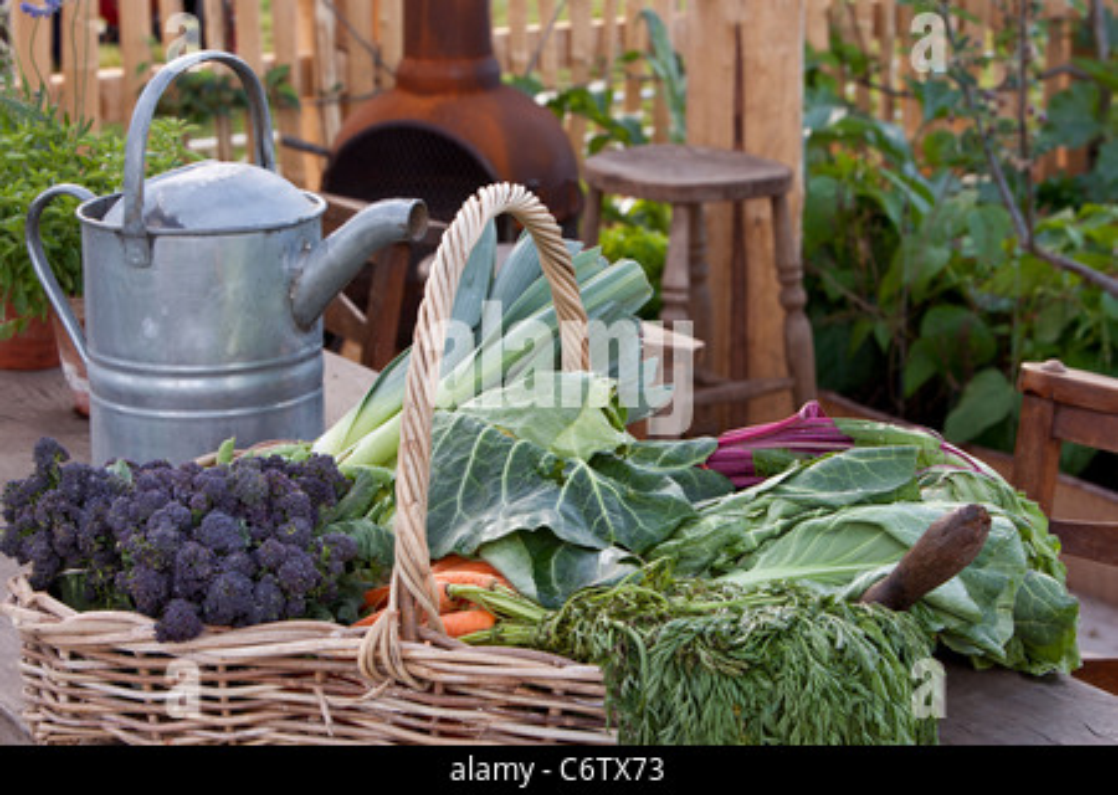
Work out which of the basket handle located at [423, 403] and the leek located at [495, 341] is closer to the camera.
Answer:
the basket handle
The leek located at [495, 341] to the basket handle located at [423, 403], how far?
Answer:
approximately 1.3 feet
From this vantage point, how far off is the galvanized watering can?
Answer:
approximately 6.7 feet
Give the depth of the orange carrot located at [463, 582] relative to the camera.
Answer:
approximately 6.0 feet
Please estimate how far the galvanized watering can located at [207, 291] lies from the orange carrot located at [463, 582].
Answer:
approximately 1.3 feet
